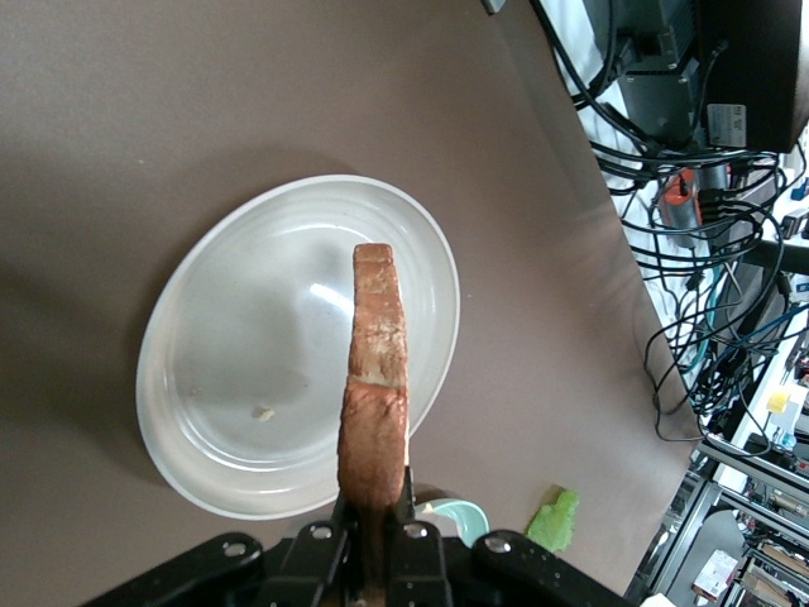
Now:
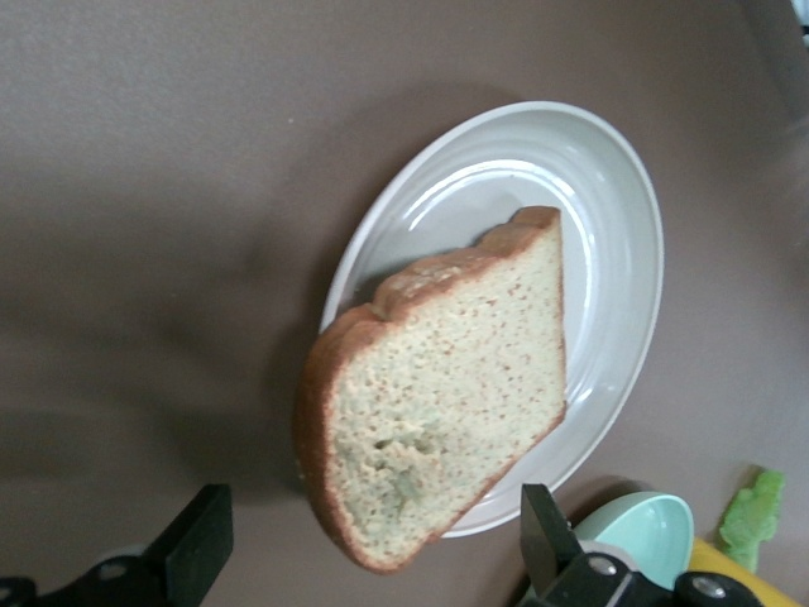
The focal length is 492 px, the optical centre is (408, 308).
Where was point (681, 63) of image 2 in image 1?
[491, 156]
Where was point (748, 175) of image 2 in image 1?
[549, 247]
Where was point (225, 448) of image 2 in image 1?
[46, 427]
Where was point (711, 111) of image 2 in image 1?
[516, 195]
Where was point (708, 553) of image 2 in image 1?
hidden
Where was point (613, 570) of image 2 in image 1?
on the gripper
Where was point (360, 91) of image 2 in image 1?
[206, 146]
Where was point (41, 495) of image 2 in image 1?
out of view
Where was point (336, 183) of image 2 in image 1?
[178, 215]
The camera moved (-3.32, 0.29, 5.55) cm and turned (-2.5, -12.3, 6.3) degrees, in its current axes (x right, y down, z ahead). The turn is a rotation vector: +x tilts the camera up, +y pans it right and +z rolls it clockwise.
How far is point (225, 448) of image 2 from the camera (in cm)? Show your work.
Same point in image 1: (46, 427)
Lens distortion: small
Corrected for the turn = (46, 427) rotated by (2.5, 12.3, -6.3) degrees = (203, 421)
Parallax in y = 421 - 448 = -27 px
Pixels from centre = 421 - 308 = 113 px
Depth = (focal length × move down - pixels from centre × move ahead) / parallax = (492 × 0.29 - 113 × 5.55) / (-27) = (142.68 - 627.15) / (-27) = -484.47 / (-27) = 17.9 cm
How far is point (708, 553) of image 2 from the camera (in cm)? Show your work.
Same point in image 1: hidden, so can't triangulate
Estimated depth ≈ 47.4 cm
